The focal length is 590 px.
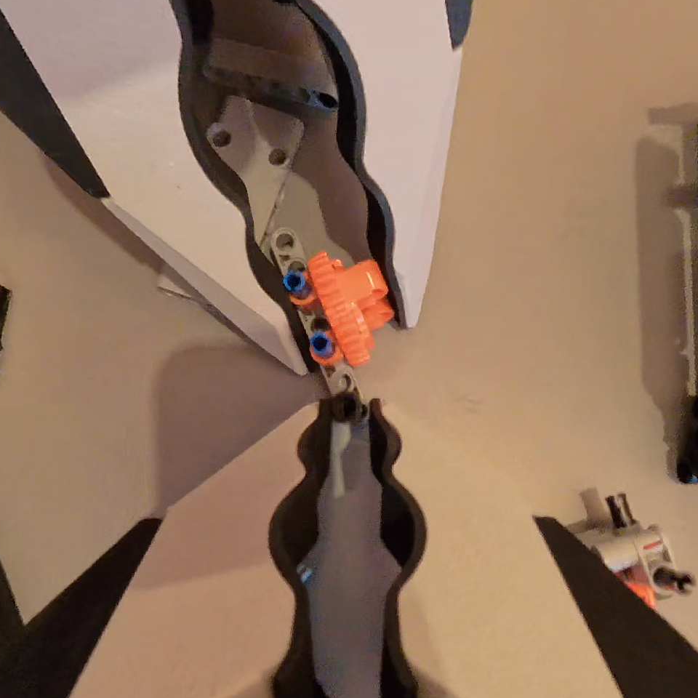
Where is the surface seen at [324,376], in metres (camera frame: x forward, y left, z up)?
(0.156, 0.006, -0.009)

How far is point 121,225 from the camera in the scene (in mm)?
175

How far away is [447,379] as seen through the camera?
0.539 feet

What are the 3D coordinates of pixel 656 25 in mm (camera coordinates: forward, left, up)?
(189, -88, 89)

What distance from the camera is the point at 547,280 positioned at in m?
0.171

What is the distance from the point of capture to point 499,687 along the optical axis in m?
0.062

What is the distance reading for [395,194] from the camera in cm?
13.1

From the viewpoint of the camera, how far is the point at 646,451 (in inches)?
6.26

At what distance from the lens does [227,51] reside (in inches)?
7.04

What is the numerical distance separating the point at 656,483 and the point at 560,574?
9.5 centimetres

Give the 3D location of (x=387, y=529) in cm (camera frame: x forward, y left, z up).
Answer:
(10.5, -0.7, -3.5)

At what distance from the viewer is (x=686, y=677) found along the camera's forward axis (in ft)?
0.208

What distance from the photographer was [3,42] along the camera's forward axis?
104mm

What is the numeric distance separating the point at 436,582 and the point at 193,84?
16.0cm
